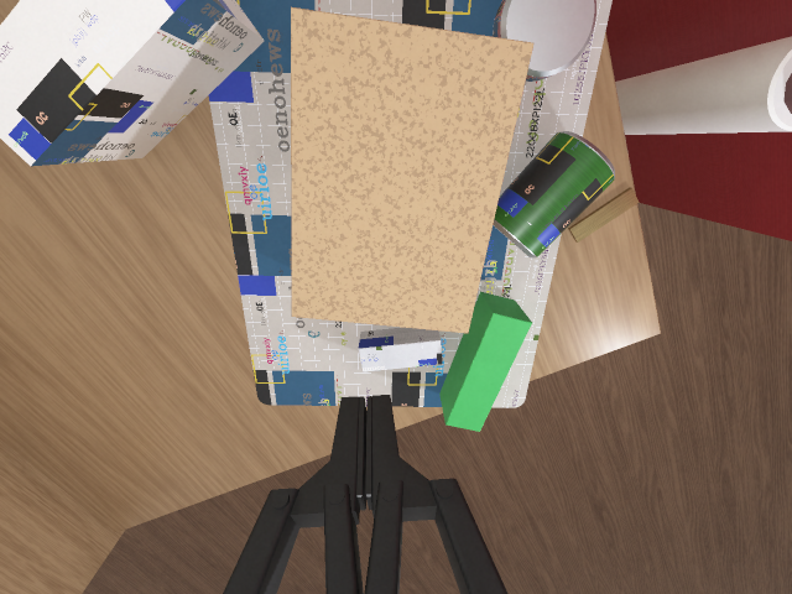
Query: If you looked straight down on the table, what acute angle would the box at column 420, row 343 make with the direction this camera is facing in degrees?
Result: 86°
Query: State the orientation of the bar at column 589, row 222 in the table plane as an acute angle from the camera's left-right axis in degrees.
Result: 38°
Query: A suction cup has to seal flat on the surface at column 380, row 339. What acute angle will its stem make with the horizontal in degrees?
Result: 0°
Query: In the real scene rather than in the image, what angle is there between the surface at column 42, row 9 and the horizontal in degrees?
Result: 0°
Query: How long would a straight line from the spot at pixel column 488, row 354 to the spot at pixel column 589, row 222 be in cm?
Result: 19.5 cm
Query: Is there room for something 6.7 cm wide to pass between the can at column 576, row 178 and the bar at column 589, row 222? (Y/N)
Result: N
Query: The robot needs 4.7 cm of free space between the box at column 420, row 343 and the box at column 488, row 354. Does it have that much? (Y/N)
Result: N
